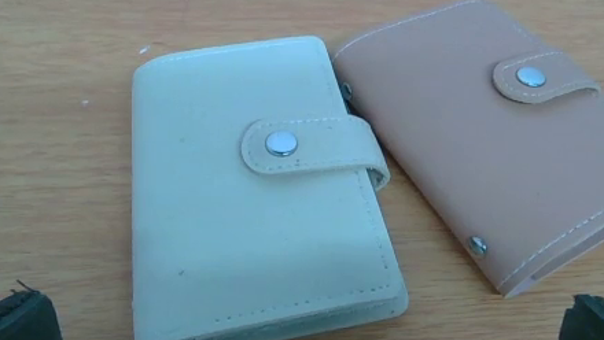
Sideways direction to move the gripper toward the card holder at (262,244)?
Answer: Left.
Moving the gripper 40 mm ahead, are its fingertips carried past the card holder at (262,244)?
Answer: No.
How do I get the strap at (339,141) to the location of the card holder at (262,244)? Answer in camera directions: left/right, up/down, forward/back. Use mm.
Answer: 23 mm left / 29 mm down / 21 mm back.
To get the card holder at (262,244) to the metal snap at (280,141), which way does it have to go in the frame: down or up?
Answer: Up.
